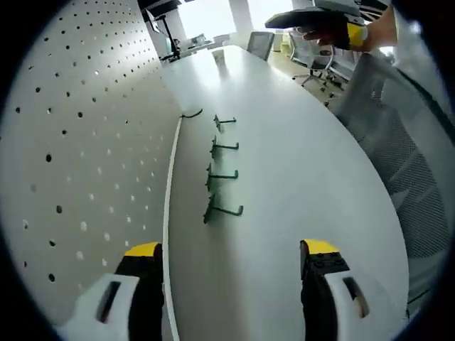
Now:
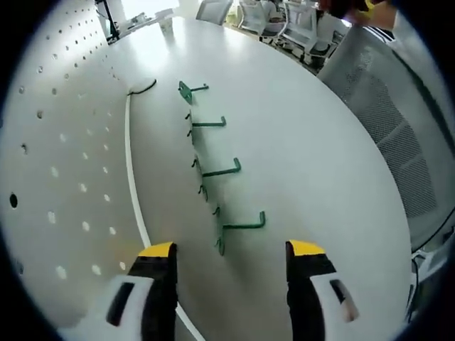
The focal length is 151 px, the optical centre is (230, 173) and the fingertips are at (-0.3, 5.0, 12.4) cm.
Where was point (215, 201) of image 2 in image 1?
[213, 192]
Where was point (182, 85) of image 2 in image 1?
[216, 117]
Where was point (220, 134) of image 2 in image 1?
[231, 154]
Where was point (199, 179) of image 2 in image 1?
[208, 178]
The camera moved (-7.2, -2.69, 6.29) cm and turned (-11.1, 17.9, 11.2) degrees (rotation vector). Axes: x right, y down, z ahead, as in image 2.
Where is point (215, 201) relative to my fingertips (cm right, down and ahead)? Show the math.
In image 1: (213, 192)
Lens distortion: small
Without the rotation = (213, 192) rotated by (11.1, -17.9, -11.2) degrees = (164, 171)
Disparity in x = 164 - 215 = -51 px
Pixels from centre = 164 - 230 = -66 px
Depth = (focal length * move right - pixels from centre * move ahead) / disparity = (151 * (-7.2) - (-66) * 6.29) / (-51) = (-1087.2 - (-415.14)) / (-51) = -672.06 / (-51) = 13.2 cm
Right of the camera = (x - centre x) * depth / focal length = (215 - 230) * 13.2 / 151 = -1.3 cm
Down from the camera = (y - centre y) * depth / focal length = (201 - 173) * 13.2 / 151 = 2.4 cm
Offset = (right, down, depth) - fingertips = (-1.3, 2.4, 13.2) - (-0.3, 5.0, 12.4) = (-1.0, -2.6, 0.8) cm
Would the fingertips close on that exact spot? no
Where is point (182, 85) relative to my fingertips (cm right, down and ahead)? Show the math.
In image 1: (216, 117)
Lens distortion: too large to triangulate
Estimated depth: about 17.3 cm
Right of the camera: about -6.5 cm
Down from the camera: about -12.0 cm
Offset = (right, down, depth) - fingertips = (-6.5, -12.0, 17.3) - (-0.3, 5.0, 12.4) = (-6.2, -17.0, 4.9) cm
Would the fingertips close on that exact spot? no
